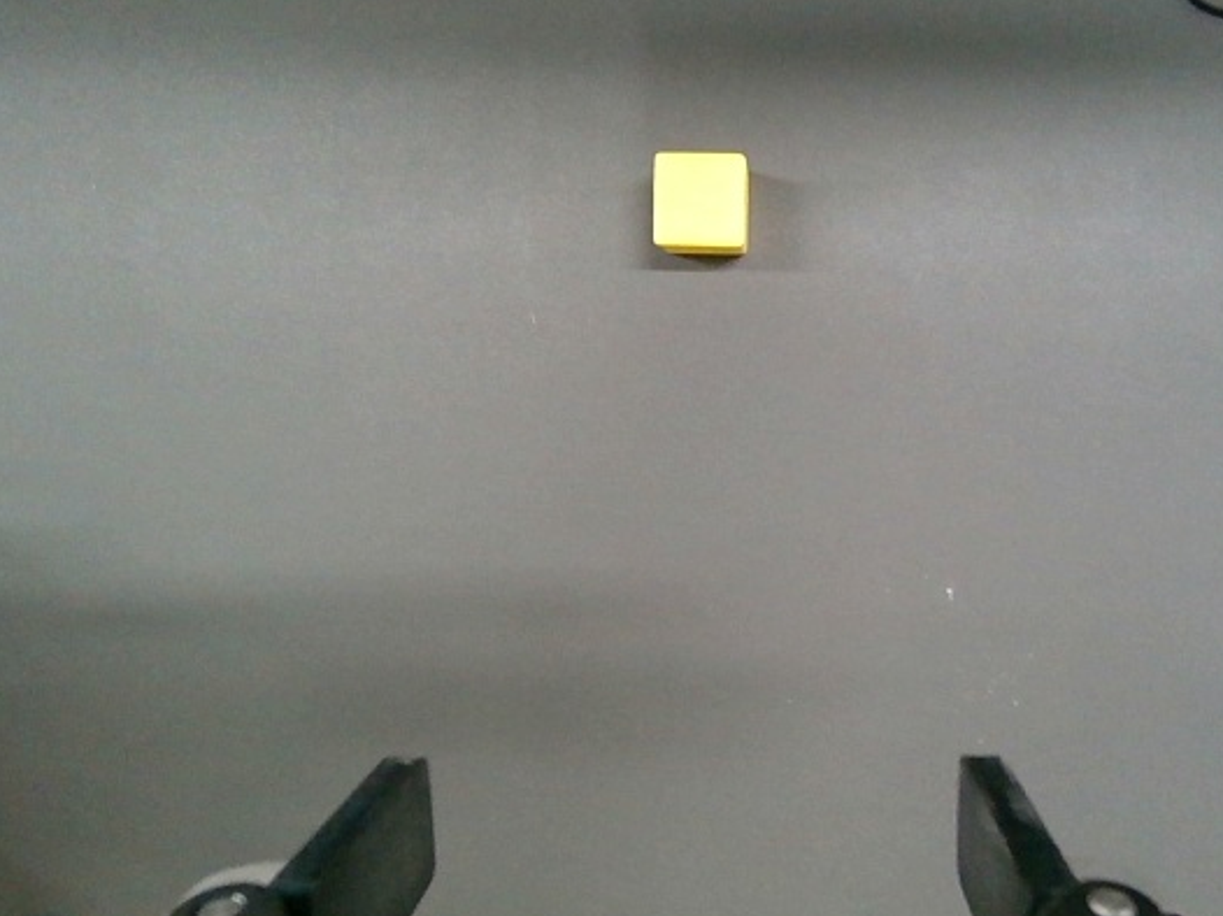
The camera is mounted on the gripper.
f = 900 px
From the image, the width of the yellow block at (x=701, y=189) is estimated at 0.051m.
